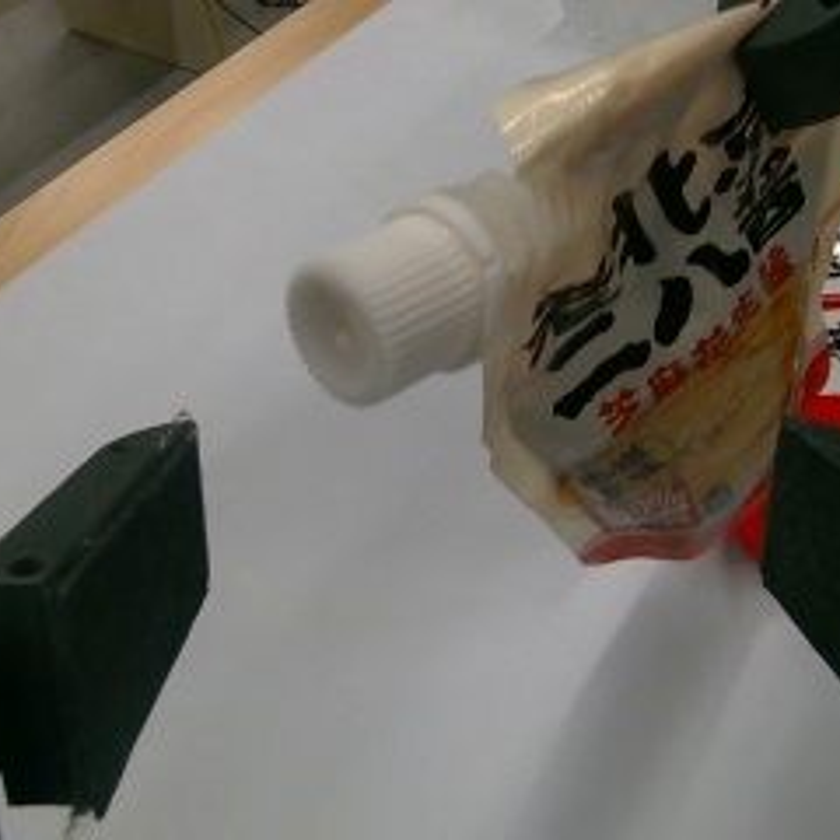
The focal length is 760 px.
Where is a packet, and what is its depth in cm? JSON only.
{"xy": [614, 271], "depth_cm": 11.5}
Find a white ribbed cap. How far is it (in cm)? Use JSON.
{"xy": [386, 295], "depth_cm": 8.9}
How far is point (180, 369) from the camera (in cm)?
34.3
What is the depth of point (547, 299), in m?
0.108
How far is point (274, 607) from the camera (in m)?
0.268
